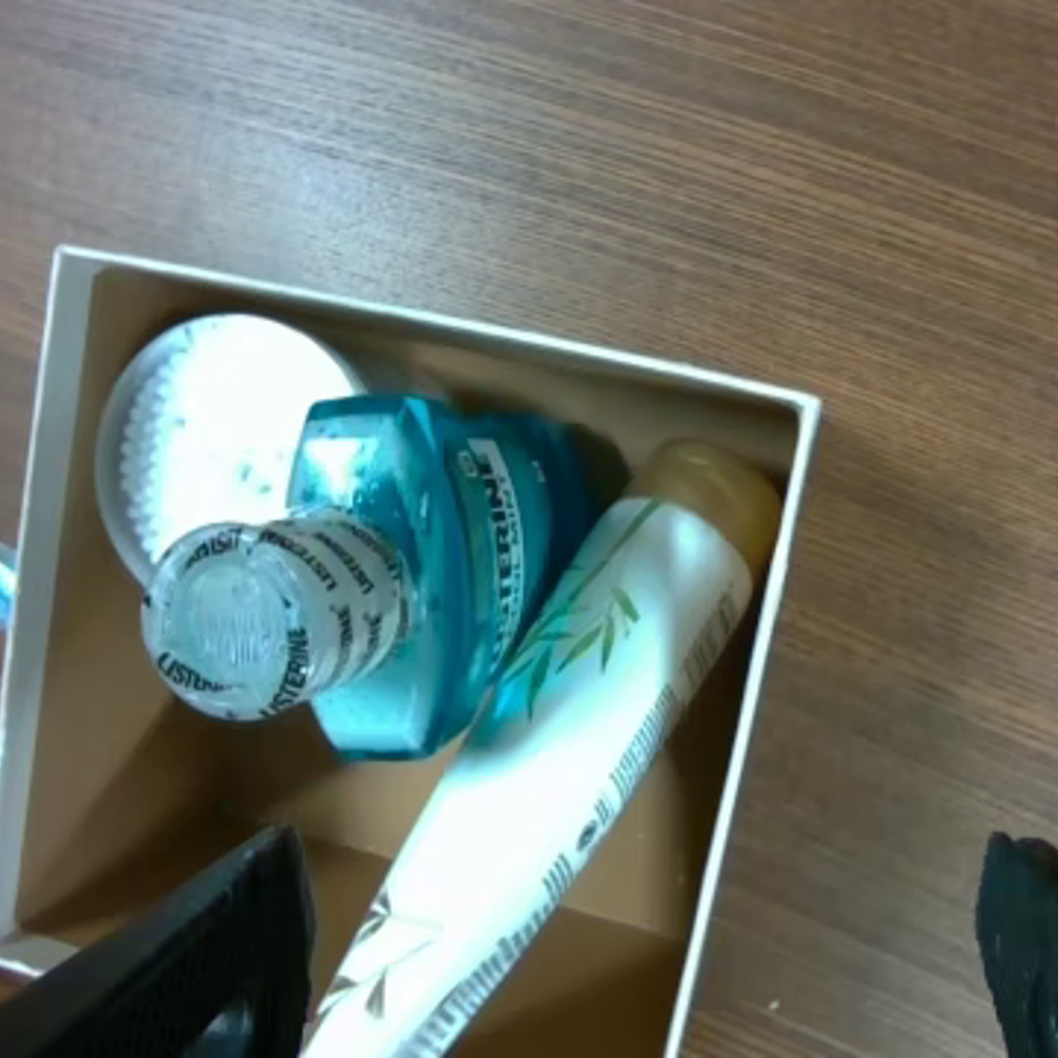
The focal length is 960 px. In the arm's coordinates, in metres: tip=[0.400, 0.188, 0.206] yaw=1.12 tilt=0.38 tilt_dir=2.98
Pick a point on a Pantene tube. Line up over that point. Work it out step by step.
Pantene tube: at (650, 601)
Going straight down, the gripper lands at: (743, 615)
Offset right in the picture ~ -0.022 m
Offset up in the picture ~ 0.007 m
Picture right, in the arm's axes = (cos(yaw), sin(yaw)) = (cos(1.12), sin(1.12)) = (0.436, 0.900)
Picture up, in the arm's axes = (-sin(yaw), cos(yaw)) = (-0.900, 0.436)
Move = offset right * picture right + offset up * picture up = -0.022 * (0.436, 0.900) + 0.007 * (-0.900, 0.436) = (-0.016, -0.017) m
Target = tip + move = (0.400, 0.188) + (-0.016, -0.017) = (0.384, 0.171) m
Distance to move = sqrt((-0.016)**2 + (-0.017)**2) = 0.023 m
Already lined up (within 0.02 m)? 0.023 >= 0.02, so no
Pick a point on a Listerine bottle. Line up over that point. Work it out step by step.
Listerine bottle: at (348, 606)
Going straight down, the gripper lands at: (743, 615)
Offset right in the picture ~ -0.061 m
Offset up in the picture ~ 0.017 m
Picture right, in the arm's axes = (cos(yaw), sin(yaw)) = (cos(1.12), sin(1.12)) = (0.436, 0.900)
Picture up, in the arm's axes = (-sin(yaw), cos(yaw)) = (-0.900, 0.436)
Move = offset right * picture right + offset up * picture up = -0.061 * (0.436, 0.900) + 0.017 * (-0.900, 0.436) = (-0.042, -0.047) m
Target = tip + move = (0.400, 0.188) + (-0.042, -0.047) = (0.358, 0.141) m
Distance to move = sqrt((-0.042)**2 + (-0.047)**2) = 0.063 m
Already lined up (within 0.02 m)? 0.063 >= 0.02, so no
